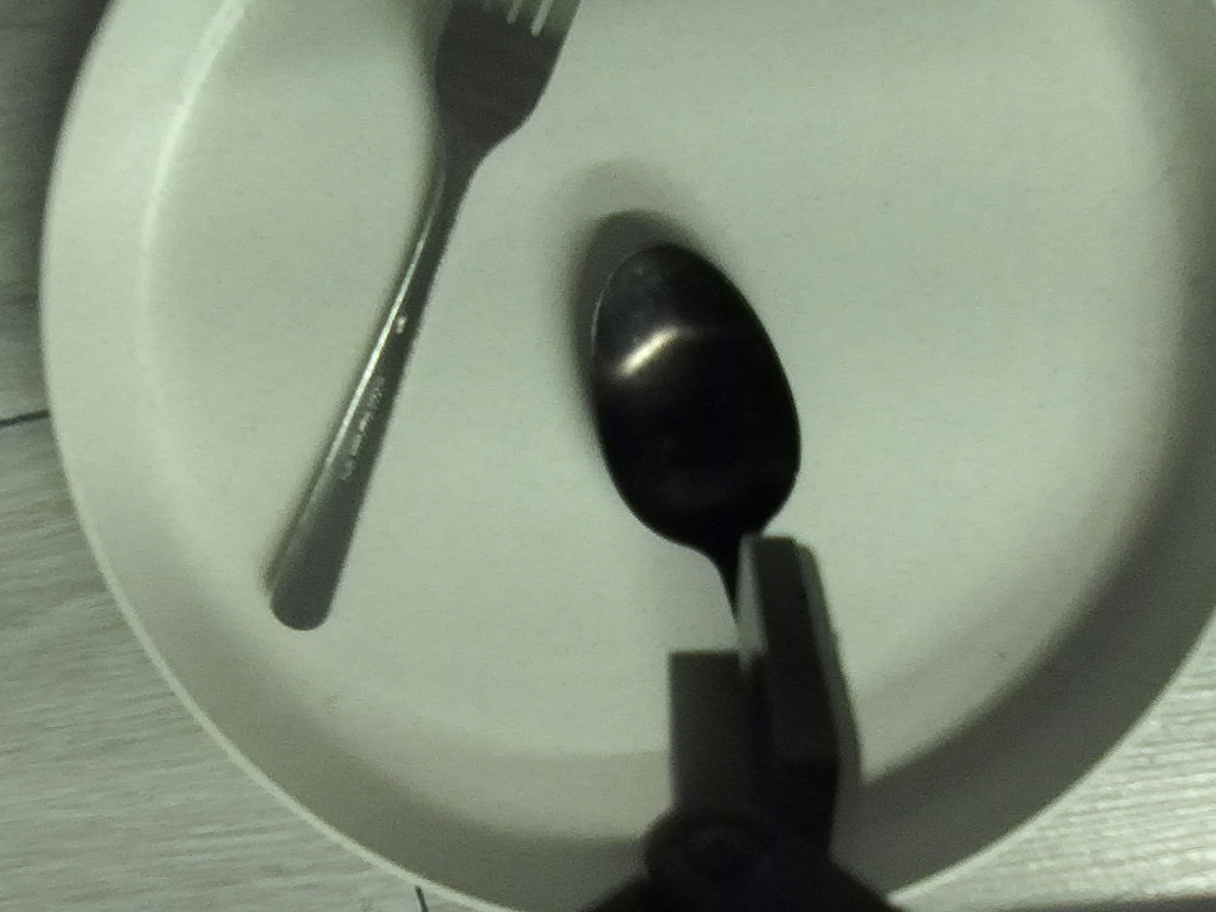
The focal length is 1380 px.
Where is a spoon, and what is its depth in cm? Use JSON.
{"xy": [687, 381], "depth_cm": 28.7}
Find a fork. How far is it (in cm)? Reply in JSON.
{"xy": [500, 40], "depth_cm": 27.0}
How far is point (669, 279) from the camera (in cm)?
28.4
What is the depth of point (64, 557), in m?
0.325
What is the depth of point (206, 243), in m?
0.298
